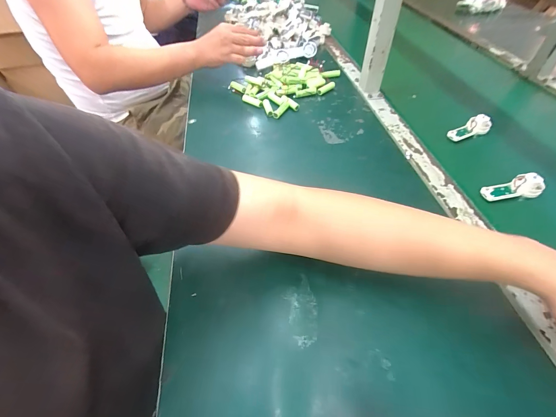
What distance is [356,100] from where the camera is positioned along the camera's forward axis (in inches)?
24.92

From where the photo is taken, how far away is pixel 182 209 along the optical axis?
0.796 ft

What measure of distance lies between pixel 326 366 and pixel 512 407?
178 millimetres

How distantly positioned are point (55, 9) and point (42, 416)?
716mm

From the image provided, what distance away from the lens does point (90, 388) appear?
241mm

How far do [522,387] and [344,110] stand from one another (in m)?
0.520

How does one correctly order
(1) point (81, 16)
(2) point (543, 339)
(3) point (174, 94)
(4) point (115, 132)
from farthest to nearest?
(3) point (174, 94) → (1) point (81, 16) → (2) point (543, 339) → (4) point (115, 132)

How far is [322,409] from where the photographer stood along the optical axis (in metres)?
0.266

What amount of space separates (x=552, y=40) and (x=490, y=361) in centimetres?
79.7

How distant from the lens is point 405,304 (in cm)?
32.0

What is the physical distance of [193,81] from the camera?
689 mm

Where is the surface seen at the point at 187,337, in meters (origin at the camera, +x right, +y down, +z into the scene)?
(-0.101, 0.145, 0.311)

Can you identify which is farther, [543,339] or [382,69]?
[382,69]

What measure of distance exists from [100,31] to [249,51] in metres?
0.314

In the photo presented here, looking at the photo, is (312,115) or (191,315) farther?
(312,115)

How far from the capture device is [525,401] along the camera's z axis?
268 mm

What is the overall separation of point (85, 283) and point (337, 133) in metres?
0.473

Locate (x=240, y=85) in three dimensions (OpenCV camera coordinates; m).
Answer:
(-0.088, -0.289, 0.650)

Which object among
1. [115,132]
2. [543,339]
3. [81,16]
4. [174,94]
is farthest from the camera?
[174,94]

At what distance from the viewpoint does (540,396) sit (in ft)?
0.881

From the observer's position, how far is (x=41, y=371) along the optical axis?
0.623ft

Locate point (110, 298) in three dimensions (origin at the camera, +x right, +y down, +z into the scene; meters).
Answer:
(-0.150, 0.081, 0.249)

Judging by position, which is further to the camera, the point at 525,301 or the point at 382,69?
the point at 382,69
